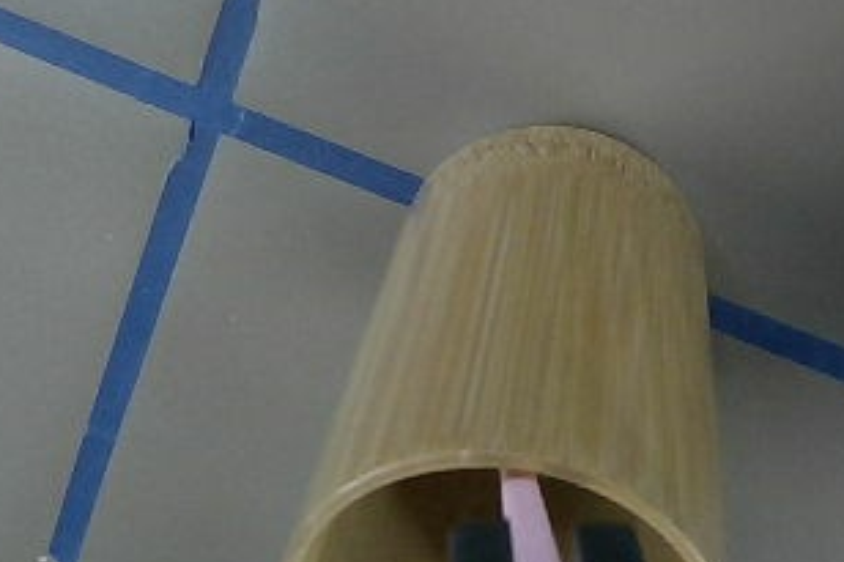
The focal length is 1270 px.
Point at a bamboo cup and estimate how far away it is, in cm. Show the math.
Location: (535, 341)
Endpoints: (338, 413), (710, 386)
Span in pixels = √((710 − 338)² + (413 − 386)²) = 373 px
True span ≈ 7.3 cm
Depth = focal length × true span / span in pixels = 1270 × 7.3 / 373 = 24.9 cm
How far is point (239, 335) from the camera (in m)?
0.368
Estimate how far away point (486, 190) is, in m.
0.299
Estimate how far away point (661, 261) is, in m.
0.282
